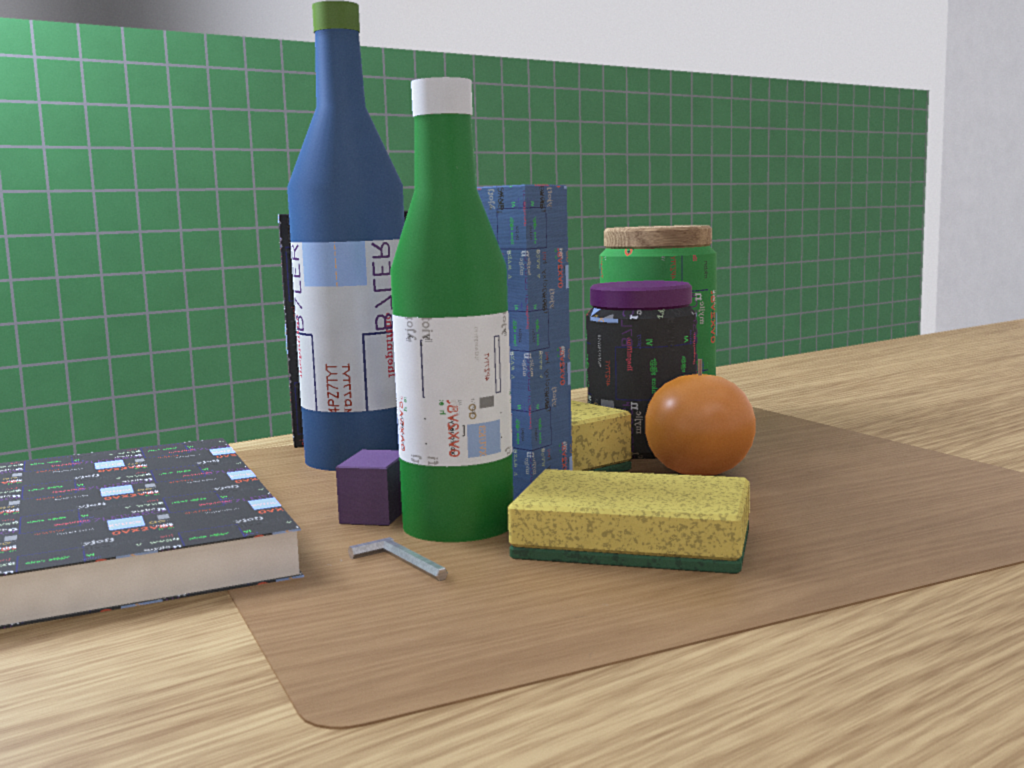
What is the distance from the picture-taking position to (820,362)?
1084 millimetres

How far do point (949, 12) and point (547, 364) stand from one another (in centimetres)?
545.8

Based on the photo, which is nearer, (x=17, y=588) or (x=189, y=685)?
(x=189, y=685)

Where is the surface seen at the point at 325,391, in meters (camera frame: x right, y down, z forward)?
(-0.122, 0.005, 0.666)

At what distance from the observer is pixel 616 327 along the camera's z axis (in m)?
0.667

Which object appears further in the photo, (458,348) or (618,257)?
(618,257)

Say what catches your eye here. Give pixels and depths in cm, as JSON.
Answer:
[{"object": "hex key", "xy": [399, 554], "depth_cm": 49.2}, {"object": "jar", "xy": [638, 347], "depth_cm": 66.4}]

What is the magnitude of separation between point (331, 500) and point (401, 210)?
0.656 ft

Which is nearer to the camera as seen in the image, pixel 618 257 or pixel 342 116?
pixel 342 116

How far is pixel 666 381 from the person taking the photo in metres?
0.669

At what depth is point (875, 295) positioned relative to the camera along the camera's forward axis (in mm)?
1812

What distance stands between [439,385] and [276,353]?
0.701m

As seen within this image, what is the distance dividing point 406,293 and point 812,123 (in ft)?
4.361

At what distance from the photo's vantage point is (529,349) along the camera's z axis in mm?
561

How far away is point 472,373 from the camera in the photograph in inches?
19.98

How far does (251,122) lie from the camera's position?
1.118 metres

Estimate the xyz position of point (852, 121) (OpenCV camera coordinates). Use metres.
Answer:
(0.574, -0.443, 1.718)

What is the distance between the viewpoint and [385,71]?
3.952ft
